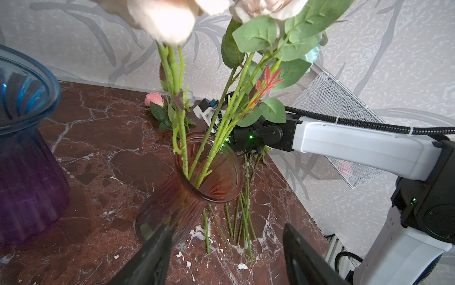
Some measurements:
If the brown vase at (174, 206) drifted to the right in the image and the purple vase at (38, 180) didn't move, would the two get closer horizontally? -> no
Which side of the brown vase at (174, 206) is its far side from the gripper, right or left, as the camera sees it? -> left
